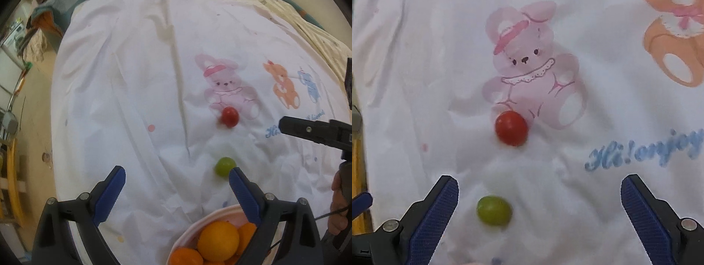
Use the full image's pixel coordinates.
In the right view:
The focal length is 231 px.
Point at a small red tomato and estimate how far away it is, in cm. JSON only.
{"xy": [511, 128], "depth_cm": 20.6}
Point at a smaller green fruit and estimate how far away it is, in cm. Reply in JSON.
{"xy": [494, 210], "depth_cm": 19.6}
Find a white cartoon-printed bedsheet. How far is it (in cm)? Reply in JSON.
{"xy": [623, 35], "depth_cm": 18.1}
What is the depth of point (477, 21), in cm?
26.9
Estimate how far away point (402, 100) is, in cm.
29.0
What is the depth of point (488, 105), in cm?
24.0
